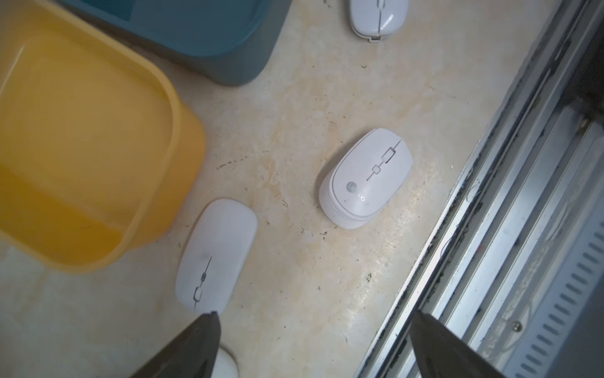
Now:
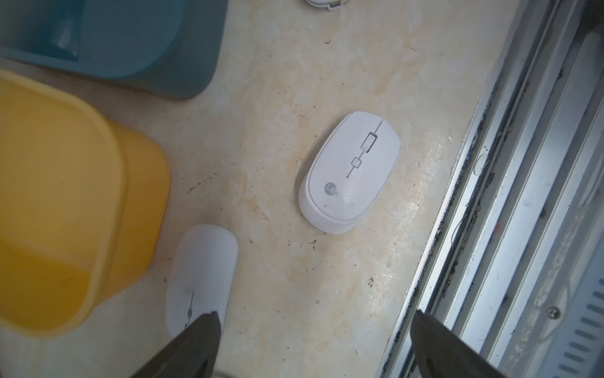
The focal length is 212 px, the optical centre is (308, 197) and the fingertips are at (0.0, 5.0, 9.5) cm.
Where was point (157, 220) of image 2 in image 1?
[186, 188]
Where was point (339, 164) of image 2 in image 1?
[362, 168]
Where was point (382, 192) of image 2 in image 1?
[391, 201]
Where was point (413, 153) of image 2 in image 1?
[420, 172]
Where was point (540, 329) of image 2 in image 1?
[505, 339]
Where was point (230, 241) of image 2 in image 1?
[251, 218]
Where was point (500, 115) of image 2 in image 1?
[492, 156]
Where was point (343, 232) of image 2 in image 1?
[354, 227]
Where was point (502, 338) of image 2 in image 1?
[473, 343]
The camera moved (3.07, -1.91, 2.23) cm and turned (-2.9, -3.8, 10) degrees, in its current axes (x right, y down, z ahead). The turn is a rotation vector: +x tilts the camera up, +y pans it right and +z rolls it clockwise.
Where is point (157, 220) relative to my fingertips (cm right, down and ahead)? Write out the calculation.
In image 1: (186, 188)
Lens distortion: small
With the camera's turn undone = (186, 188) rotated by (2.9, 3.8, -10) degrees = (203, 197)
Shift in x = 203 - 157 = 46 px
Pixels from centre = 203 - 308 = -105 px
Depth = (focal length · move right - pixels from centre · move ahead) / shift = (212 · 3.07 - (-105) · 2.23) / 46 = (650.84 - (-234.15)) / 46 = 884.99 / 46 = 19.2 cm
Right of the camera ≈ -13.7 cm
Down from the camera ≈ 1.9 cm
Offset = (right, down, depth) - fingertips = (-13.7, 1.9, 19.2) - (0.0, 5.0, 9.5) = (-13.7, -3.1, 9.7) cm
Between the fingers? no
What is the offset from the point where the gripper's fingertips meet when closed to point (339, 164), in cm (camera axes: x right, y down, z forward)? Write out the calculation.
In image 1: (362, 168)
Lens distortion: small
With the camera's turn undone = (362, 168) rotated by (2.9, 3.8, -10) degrees = (371, 146)
Shift in x = 371 - 339 = 32 px
Pixels from centre = 371 - 308 = 63 px
Depth = (focal length · move right - pixels from centre · move ahead) / shift = (212 · 3.07 - 63 · 2.23) / 32 = (650.84 - 140.49) / 32 = 510.35 / 32 = 15.9 cm
Right of the camera = (x - centre x) · depth / focal length = (339 - 308) · 15.9 / 212 = 2.3 cm
Down from the camera = (y - centre y) · depth / focal length = (164 - 197) · 15.9 / 212 = -2.5 cm
Offset = (right, down, depth) - fingertips = (2.3, -2.5, 15.9) - (0.0, 5.0, 9.5) = (2.3, -7.5, 6.4) cm
Between the fingers? no
